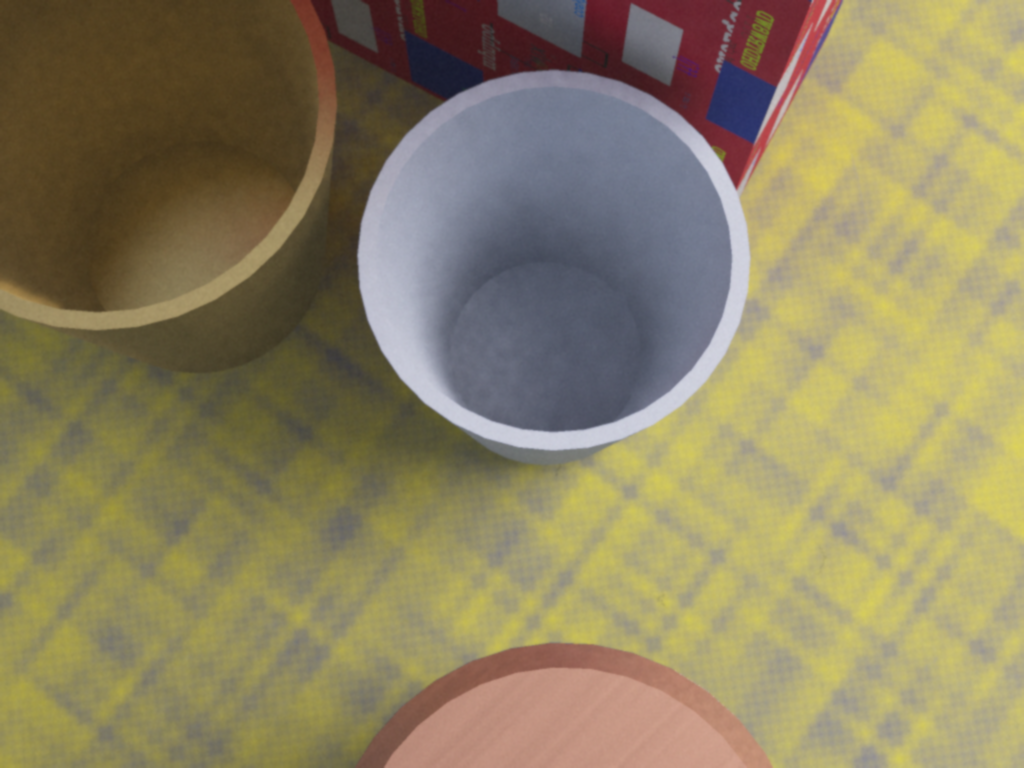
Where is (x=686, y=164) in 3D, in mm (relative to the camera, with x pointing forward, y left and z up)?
(328, -31, 39)

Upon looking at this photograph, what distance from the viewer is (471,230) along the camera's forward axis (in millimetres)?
373

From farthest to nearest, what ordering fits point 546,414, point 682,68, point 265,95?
point 546,414 > point 265,95 > point 682,68

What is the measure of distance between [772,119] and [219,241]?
12.6 cm

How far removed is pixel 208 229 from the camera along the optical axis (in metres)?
0.41

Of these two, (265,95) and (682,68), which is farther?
(265,95)

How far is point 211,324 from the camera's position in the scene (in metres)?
0.33

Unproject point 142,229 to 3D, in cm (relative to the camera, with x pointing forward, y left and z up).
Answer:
(40.5, 8.2, 3.4)

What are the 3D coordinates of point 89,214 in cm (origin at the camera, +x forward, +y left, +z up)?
(40.4, 9.3, 3.7)

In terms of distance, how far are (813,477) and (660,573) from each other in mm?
39

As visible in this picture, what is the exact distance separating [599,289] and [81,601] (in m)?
0.13

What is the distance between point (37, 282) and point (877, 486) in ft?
0.60

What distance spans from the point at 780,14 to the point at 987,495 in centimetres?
15.3

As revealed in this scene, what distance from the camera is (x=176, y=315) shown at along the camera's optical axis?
0.31 metres

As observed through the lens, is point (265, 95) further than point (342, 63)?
No

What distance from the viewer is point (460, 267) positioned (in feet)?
1.26

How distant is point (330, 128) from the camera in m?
0.31

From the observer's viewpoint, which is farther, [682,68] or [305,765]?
[305,765]

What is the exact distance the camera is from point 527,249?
0.40 m

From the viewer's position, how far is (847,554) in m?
0.40

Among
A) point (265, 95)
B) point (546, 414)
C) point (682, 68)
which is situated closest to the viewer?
point (682, 68)

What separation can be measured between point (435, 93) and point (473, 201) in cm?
6.0

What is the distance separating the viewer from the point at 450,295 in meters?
0.39
